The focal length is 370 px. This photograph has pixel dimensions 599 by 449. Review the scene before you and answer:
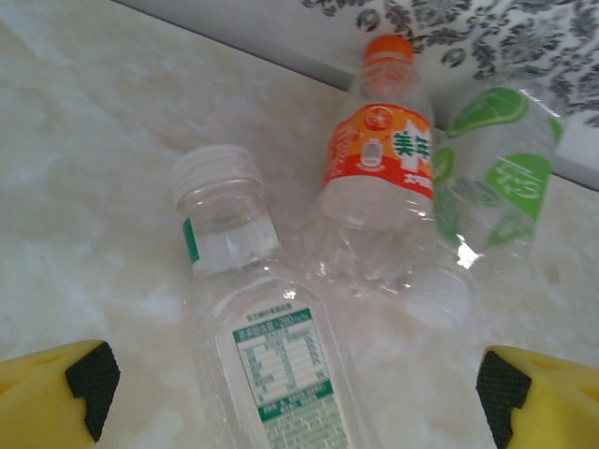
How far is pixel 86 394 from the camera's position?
82 millimetres

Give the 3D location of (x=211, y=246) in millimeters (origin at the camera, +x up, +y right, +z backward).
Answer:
(-7, -32, -145)

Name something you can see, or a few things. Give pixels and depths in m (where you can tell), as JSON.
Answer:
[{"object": "table", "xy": [83, 140], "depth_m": 0.189}, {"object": "clear bottle", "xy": [281, 375]}, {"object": "orange bottle", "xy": [379, 154], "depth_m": 0.169}, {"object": "wall", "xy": [449, 28], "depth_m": 0.212}]

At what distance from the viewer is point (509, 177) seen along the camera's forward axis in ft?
0.61

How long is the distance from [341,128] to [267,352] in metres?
0.12

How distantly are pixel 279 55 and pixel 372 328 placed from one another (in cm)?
18.6

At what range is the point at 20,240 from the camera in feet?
0.55

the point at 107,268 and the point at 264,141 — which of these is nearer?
the point at 107,268

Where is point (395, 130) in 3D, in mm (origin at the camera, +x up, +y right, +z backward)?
(46, 48, -174)

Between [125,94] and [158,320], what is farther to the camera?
[125,94]

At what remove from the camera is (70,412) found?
77mm

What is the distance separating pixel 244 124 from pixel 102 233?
99 millimetres

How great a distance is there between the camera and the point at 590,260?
26.7 centimetres

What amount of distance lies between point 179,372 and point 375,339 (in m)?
0.10

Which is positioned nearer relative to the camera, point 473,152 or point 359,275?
point 359,275

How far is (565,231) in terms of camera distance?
26.9 cm

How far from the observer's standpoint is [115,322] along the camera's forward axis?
0.17 m

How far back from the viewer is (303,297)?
13.8 centimetres
